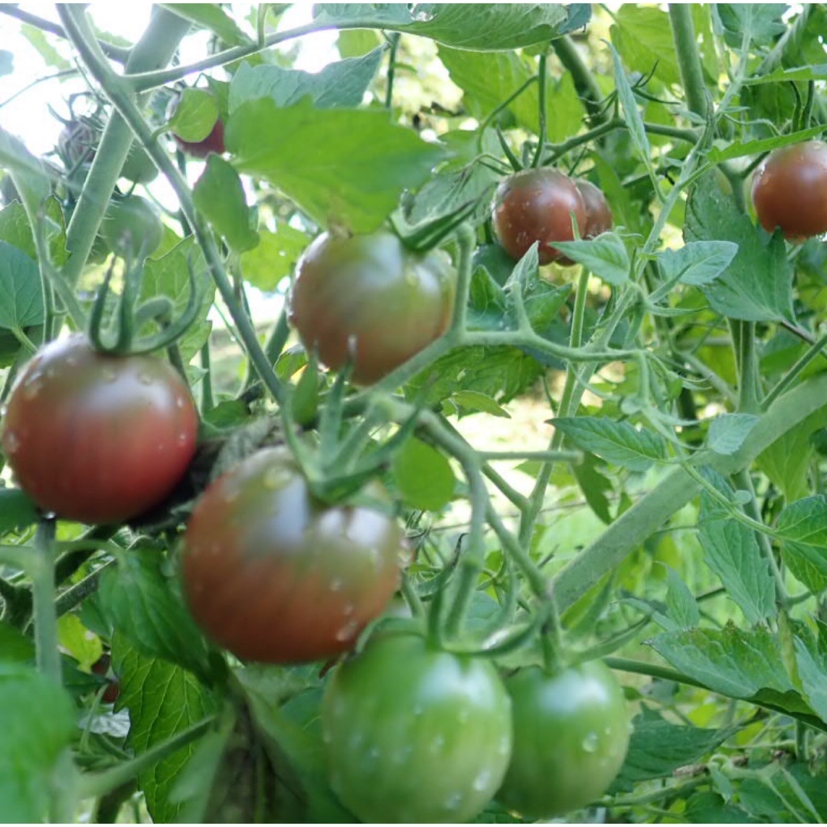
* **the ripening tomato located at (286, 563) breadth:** 1.6 in
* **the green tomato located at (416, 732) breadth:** 1.4 in
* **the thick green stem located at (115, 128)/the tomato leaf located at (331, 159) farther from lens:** the thick green stem
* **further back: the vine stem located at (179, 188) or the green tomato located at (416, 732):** the vine stem
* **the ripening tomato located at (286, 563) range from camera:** 10.6 in
